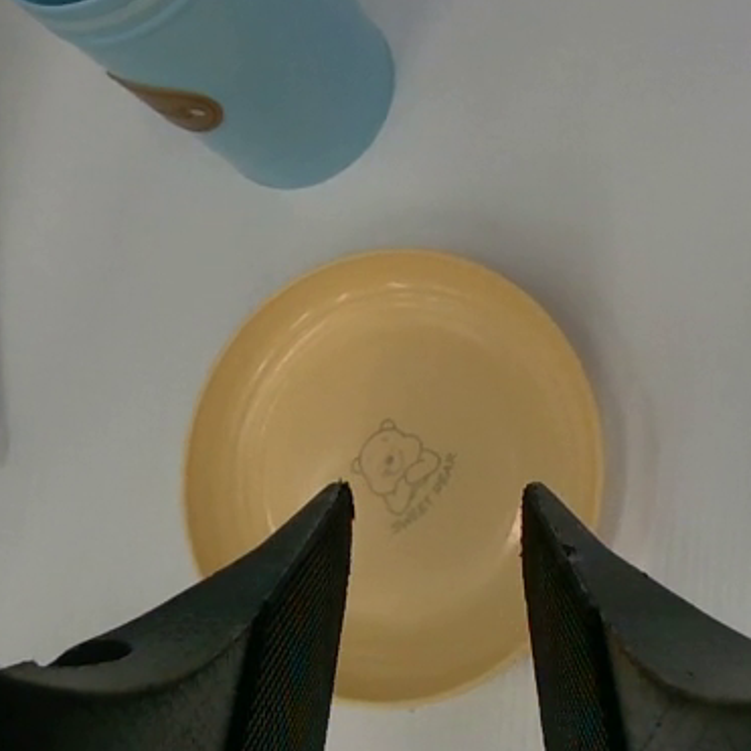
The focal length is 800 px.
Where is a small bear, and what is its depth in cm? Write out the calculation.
Pixel: (395, 460)
Opposite edges: (373, 491), (416, 438)
Apparent span = sqrt((416 - 373)^2 + (491 - 438)^2) = 68 px
Physical span ≈ 3.2 cm
Distance from the camera = focal length * physical span / apparent span = 800 * 3.2 / 68 = 37.6 cm
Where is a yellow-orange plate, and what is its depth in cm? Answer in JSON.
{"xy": [399, 373], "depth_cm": 37.1}
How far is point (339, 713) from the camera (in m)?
0.36
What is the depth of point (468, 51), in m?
0.40
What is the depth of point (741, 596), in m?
0.31
